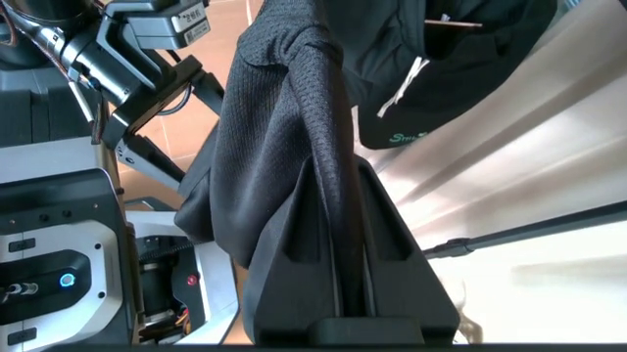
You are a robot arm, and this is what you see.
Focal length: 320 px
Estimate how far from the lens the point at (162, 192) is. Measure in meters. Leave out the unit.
1.179
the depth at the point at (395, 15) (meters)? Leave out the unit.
0.444
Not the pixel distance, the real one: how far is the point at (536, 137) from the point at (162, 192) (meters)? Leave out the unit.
1.158
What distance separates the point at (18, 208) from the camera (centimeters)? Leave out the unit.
39.7
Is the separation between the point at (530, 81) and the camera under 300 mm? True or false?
False.
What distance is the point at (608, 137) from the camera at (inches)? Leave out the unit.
20.0
